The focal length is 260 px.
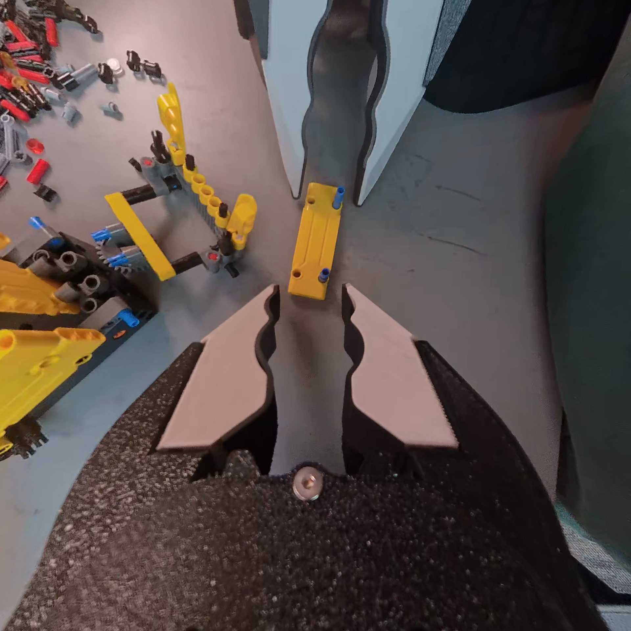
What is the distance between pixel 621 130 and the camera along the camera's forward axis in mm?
139

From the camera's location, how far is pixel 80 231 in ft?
0.527

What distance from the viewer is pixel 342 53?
184mm

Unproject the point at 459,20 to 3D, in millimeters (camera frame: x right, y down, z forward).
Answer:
(62, -127, 114)

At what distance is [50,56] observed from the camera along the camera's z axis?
6.63 inches

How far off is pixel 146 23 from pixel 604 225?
308 mm

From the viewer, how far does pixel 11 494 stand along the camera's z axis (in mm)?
145

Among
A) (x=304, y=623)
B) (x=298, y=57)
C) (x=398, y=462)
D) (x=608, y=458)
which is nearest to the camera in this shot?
(x=304, y=623)

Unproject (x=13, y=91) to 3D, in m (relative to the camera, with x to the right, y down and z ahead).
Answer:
(-0.184, -0.136, 0.161)

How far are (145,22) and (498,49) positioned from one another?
0.230 metres

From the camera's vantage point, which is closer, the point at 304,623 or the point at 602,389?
the point at 304,623

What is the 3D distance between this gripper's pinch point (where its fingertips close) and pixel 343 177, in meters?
0.084

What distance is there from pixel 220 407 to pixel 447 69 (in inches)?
9.24

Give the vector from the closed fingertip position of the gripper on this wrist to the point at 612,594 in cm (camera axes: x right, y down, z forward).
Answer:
(25.3, 25.2, 7.3)

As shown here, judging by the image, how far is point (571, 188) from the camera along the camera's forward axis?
0.165 m

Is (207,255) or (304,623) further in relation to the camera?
(207,255)

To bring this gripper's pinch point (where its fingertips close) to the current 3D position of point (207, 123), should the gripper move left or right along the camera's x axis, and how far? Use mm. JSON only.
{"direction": "left", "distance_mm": 71}

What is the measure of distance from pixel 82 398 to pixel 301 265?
5.83 inches

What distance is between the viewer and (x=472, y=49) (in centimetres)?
16.8

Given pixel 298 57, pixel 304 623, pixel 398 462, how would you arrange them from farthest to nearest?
pixel 298 57 → pixel 398 462 → pixel 304 623

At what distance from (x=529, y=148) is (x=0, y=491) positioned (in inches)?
15.43

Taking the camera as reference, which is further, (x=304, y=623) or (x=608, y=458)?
(x=608, y=458)

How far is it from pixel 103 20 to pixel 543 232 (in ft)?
1.072

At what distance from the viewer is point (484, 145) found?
0.186 metres

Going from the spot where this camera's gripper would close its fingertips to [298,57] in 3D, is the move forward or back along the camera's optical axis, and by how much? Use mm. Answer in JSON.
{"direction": "back", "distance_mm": 33}

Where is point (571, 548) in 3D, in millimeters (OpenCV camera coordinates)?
(188, 170, 194)

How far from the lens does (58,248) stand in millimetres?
134
